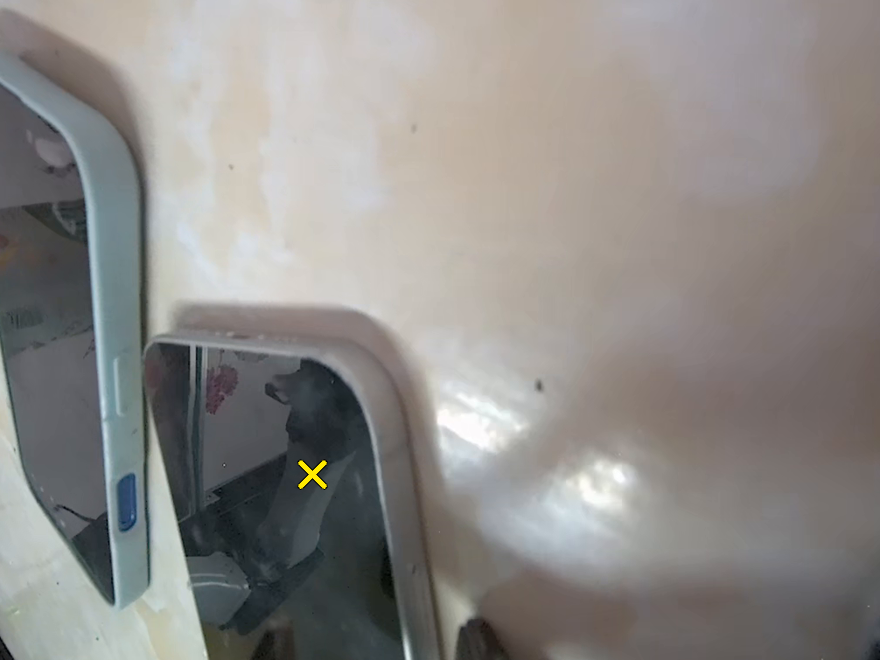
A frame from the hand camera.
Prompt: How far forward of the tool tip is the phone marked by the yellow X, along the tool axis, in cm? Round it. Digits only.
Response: 2

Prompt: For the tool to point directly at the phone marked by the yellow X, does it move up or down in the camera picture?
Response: up

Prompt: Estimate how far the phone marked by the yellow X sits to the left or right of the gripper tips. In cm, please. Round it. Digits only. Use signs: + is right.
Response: -1

